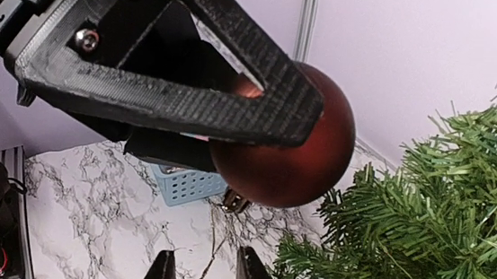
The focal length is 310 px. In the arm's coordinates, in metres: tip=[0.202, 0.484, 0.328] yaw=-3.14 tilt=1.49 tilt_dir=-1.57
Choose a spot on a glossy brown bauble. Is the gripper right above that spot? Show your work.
Glossy brown bauble: pixel (270, 176)
Going straight down, the gripper lands at: (206, 262)
Gap right in the image ≈ 0.016 m
Gap up in the image ≈ 0.007 m
Image right, in the arm's axes = (cos(yaw), sin(yaw)) = (cos(-3.14), sin(-3.14)) = (-1.000, -0.002)
Image up, in the arm's axes = (-sin(yaw), cos(yaw)) = (0.002, -1.000)
Move = gap right × image right + gap up × image up = 0.016 × (-1.000, -0.002) + 0.007 × (0.002, -1.000) = (-0.016, -0.007) m
New position = tip + move = (0.202, 0.484) + (-0.016, -0.007) = (0.186, 0.477) m
Distance to move = √((-0.016)² + (-0.007)²) = 0.017 m
Lined up (within 0.02 m)? 0.017 < 0.02, so yes
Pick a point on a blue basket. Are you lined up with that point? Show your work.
Blue basket: pixel (181, 185)
Going straight down, the gripper lands at: (206, 262)
Gap right in the image ≈ -0.022 m
Gap up in the image ≈ 0.292 m
Image right, in the arm's axes = (cos(yaw), sin(yaw)) = (cos(-3.14), sin(-3.14)) = (-1.000, -0.002)
Image up, in the arm's axes = (-sin(yaw), cos(yaw)) = (0.002, -1.000)
Move = gap right × image right + gap up × image up = -0.022 × (-1.000, -0.002) + 0.292 × (0.002, -1.000) = (0.023, -0.292) m
New position = tip + move = (0.202, 0.484) + (0.023, -0.292) = (0.225, 0.192) m
Distance to move = √(0.023² + (-0.292)²) = 0.293 m
Lined up (within 0.02 m)? 0.293 ≥ 0.02, so no
